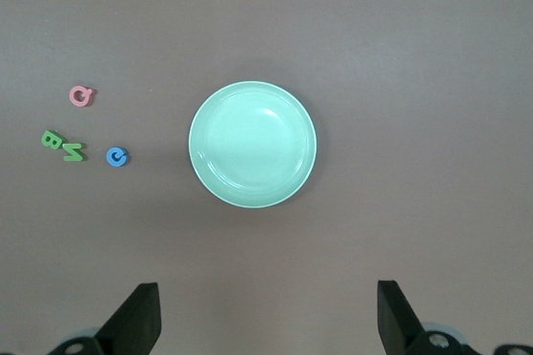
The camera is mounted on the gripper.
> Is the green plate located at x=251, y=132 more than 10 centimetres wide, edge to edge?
Yes
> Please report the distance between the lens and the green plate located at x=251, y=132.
Roughly 58.9 centimetres
